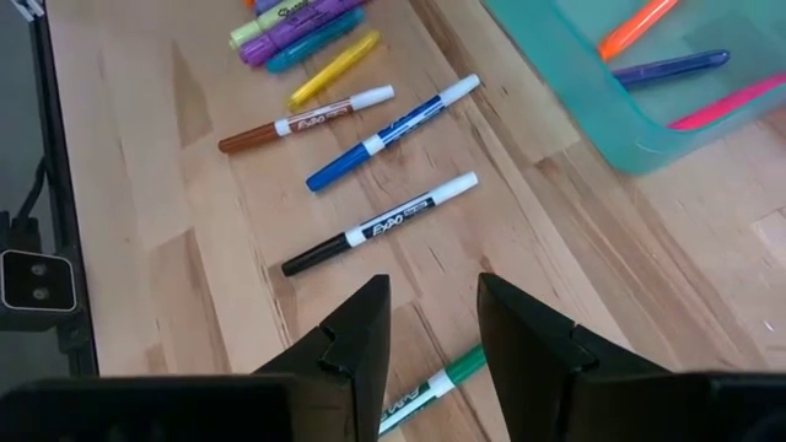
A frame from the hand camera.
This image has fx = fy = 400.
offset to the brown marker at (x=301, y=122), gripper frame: 8 centimetres to the left; 2 centimetres up; 20 centimetres forward.
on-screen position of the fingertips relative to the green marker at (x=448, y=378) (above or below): Above.
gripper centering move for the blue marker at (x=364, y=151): 3 centimetres to the left; 1 centimetre up.
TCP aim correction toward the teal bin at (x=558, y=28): 7 centimetres to the right; 8 centimetres up.
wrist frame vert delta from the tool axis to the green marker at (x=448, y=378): 10 centimetres down.
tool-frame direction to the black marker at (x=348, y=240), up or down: You'd move down.
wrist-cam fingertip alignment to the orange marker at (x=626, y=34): 13 centimetres to the right; 8 centimetres up.
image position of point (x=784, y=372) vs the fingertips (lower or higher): Lower.
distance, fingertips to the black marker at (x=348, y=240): 15 centimetres.
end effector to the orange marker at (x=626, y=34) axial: 18 centimetres.
